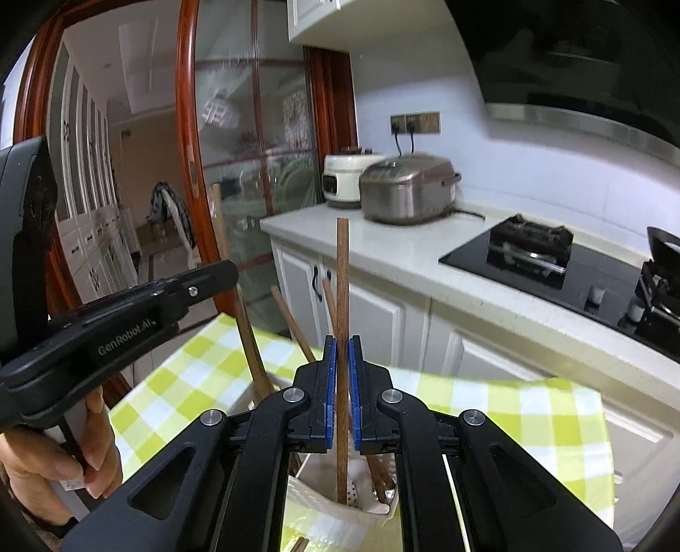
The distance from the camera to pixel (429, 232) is 0.721 m.
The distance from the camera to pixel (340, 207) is 1.063 m.
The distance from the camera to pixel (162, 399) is 0.349 m.
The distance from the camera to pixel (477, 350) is 0.469 m.
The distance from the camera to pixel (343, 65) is 1.029 m.
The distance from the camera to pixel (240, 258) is 1.206 m.
